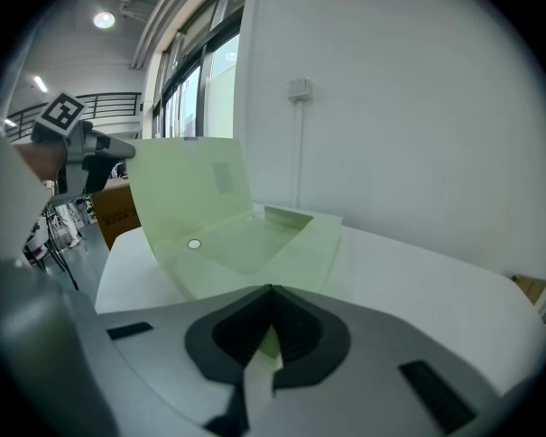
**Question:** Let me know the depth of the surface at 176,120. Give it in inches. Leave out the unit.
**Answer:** 63.5

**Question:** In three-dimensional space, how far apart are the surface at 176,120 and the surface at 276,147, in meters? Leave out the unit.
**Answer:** 2.283

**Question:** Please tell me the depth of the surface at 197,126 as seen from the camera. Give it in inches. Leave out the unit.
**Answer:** 49.2

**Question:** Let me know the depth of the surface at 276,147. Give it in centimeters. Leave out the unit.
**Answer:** 54.6

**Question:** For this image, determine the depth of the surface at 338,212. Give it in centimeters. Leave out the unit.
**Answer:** 47.5

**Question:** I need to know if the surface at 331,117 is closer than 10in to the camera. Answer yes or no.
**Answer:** No

